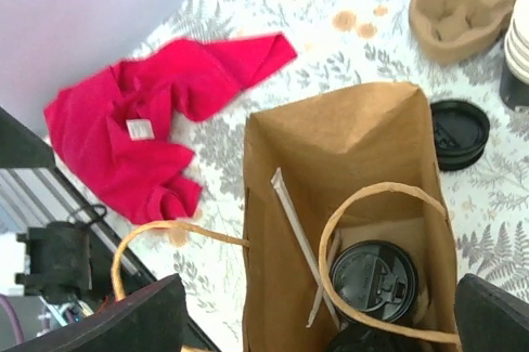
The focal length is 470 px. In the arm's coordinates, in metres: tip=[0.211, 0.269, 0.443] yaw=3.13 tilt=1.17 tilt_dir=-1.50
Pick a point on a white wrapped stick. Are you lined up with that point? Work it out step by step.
White wrapped stick: pixel (297, 233)
Where the gripper would land if lowered straight down: (382, 339)
Offset right in the image ≈ -0.065 m
Offset up in the image ≈ 0.086 m
Image right, in the arm's axes = (cos(yaw), sin(yaw)) = (cos(3.13), sin(3.13)) = (-1.000, 0.012)
Image up, in the arm's axes = (-sin(yaw), cos(yaw)) = (-0.012, -1.000)
Move = offset right × image right + offset up × image up = -0.065 × (-1.000, 0.012) + 0.086 × (-0.012, -1.000) = (0.064, -0.087) m
Target = tip + move = (0.211, 0.269) + (0.064, -0.087) = (0.275, 0.182) m
Length of the move = √(0.064² + (-0.087)²) = 0.108 m
Lined up (within 0.02 m)? 0.108 ≥ 0.02, so no
